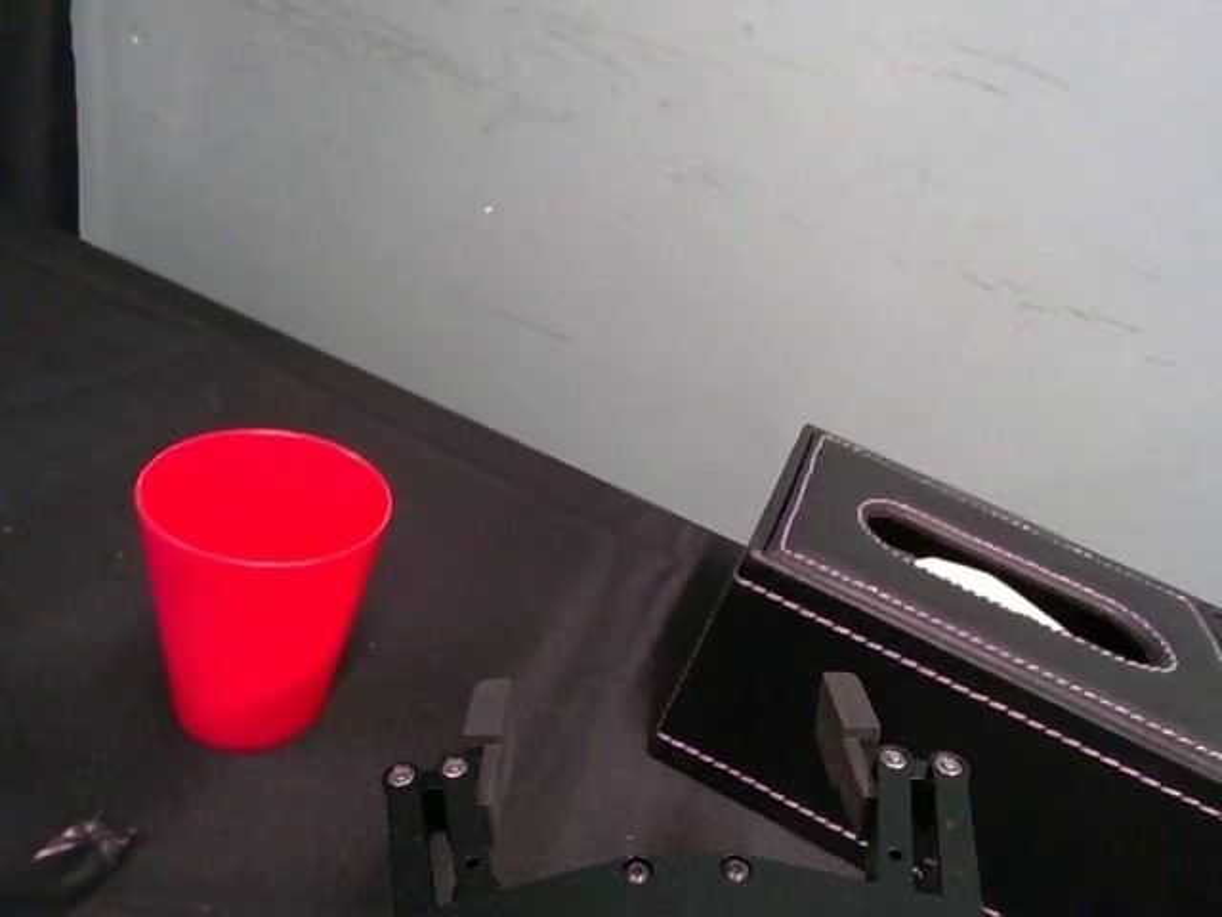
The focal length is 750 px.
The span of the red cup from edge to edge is 6 centimeters.
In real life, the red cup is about 9 centimeters long.
